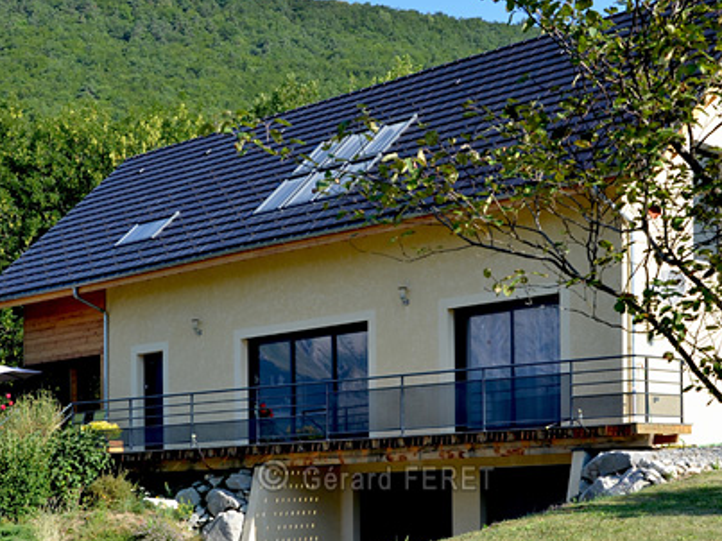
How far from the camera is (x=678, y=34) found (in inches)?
219

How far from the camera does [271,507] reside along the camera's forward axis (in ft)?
59.4

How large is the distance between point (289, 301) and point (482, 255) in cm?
411

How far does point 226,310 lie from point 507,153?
49.5 feet

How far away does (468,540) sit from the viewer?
11.9 m

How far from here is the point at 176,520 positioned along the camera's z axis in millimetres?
18057

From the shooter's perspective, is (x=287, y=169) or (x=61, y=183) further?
(x=61, y=183)

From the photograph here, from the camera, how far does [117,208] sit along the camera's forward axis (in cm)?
2507

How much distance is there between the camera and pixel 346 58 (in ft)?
212

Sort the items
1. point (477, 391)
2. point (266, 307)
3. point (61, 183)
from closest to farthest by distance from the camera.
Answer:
point (477, 391), point (266, 307), point (61, 183)

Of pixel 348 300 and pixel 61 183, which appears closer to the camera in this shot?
pixel 348 300

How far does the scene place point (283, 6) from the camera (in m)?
70.8

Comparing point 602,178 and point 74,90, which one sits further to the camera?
point 74,90

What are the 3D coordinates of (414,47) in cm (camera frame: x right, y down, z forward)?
(296, -1225, 6538)

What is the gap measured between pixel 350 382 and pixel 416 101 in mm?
5429

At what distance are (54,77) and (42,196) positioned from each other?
22.1 metres

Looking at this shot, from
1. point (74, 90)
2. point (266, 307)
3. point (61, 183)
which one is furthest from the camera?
point (74, 90)

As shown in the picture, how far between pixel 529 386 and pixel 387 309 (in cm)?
298

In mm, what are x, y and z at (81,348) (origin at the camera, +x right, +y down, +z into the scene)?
(-5612, 1567, 23871)

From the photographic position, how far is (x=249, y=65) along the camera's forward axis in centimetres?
6129

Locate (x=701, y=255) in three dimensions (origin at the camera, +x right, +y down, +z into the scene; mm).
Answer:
(1742, -78, 6044)

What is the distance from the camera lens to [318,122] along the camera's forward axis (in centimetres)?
2295

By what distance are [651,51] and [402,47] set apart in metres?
60.1
